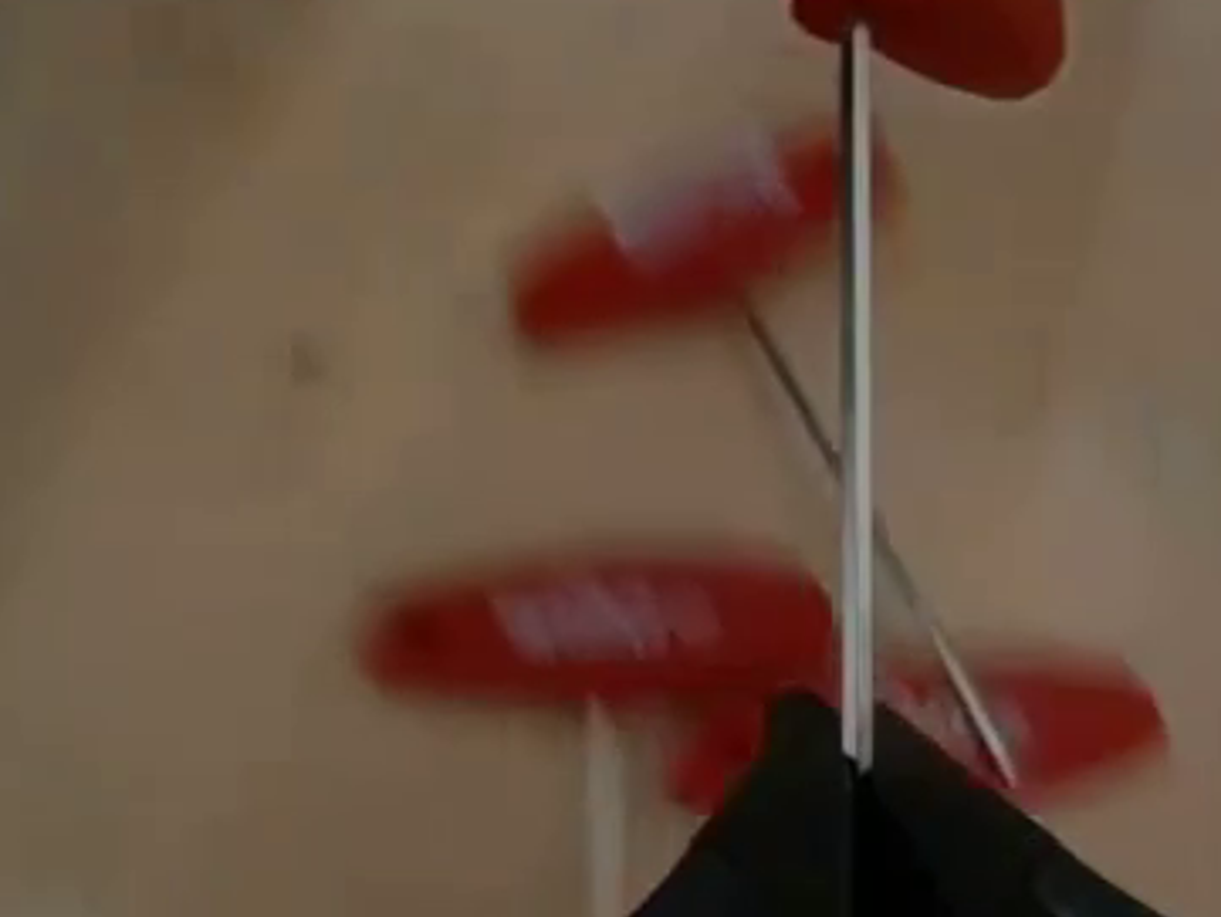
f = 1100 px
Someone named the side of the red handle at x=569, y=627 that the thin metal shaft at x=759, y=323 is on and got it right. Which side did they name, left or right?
Right.
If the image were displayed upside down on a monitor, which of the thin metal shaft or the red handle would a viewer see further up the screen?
The red handle.
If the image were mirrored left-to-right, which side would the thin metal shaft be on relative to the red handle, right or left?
Left.
